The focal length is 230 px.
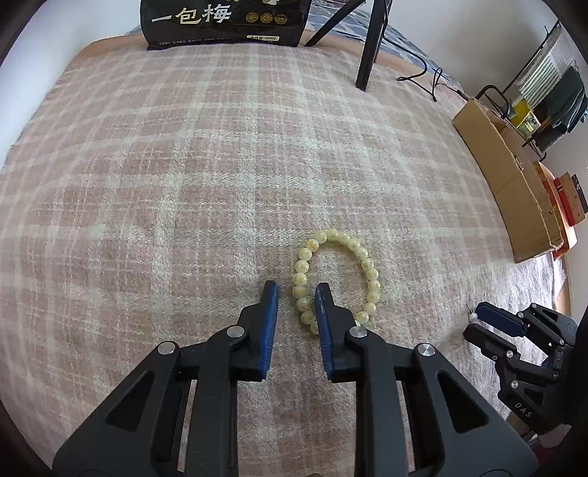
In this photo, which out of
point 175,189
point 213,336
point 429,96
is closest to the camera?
point 213,336

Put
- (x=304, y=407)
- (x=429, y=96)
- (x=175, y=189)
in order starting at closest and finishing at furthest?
(x=304, y=407), (x=175, y=189), (x=429, y=96)

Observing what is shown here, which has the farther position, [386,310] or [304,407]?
[386,310]

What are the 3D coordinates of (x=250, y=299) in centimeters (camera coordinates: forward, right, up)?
(11.5, -2.4, -3.6)

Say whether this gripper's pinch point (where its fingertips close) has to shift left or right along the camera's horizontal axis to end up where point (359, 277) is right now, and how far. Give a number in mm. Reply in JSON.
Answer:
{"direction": "right", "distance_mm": 40}

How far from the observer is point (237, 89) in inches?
7.01

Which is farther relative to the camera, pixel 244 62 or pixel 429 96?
pixel 429 96

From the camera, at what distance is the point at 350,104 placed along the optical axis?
207 millimetres

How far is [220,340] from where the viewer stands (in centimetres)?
7.0

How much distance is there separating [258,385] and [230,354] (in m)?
0.05

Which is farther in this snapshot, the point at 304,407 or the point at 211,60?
the point at 211,60

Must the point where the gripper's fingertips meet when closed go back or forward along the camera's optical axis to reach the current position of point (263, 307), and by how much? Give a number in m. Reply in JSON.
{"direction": "back", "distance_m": 0.037}

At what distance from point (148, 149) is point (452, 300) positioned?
10.18 inches

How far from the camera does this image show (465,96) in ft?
1.26

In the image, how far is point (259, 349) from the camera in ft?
0.23

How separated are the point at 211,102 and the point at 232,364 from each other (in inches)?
7.57

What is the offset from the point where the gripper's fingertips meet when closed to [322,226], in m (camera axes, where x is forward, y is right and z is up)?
(0.011, 0.018, 0.038)

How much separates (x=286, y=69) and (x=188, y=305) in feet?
0.83

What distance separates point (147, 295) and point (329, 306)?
9.4 cm

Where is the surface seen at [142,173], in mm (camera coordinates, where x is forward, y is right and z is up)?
(124, -102, 39)

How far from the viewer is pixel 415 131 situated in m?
0.22

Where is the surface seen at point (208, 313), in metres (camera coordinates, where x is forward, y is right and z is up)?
(0.106, -0.044, -0.042)

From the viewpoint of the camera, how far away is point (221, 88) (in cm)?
17.4

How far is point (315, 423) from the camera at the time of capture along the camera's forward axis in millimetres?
94

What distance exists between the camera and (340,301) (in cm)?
12.6

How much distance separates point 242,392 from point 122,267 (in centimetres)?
9.5

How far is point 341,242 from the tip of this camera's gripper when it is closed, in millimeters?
41
